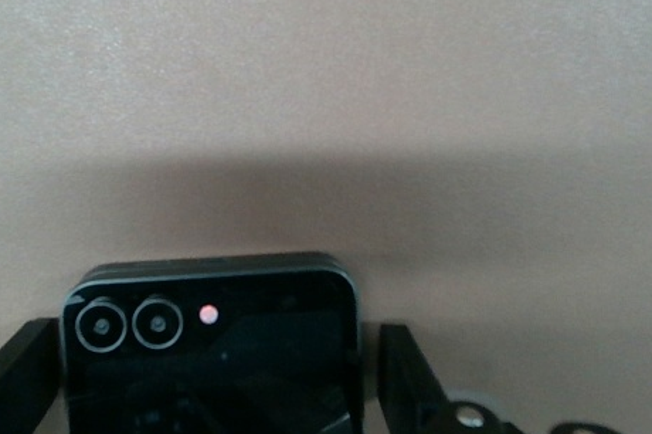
The straight-line distance between the gripper tips and the small squarish black phone at [216, 393] is 3.2 cm.
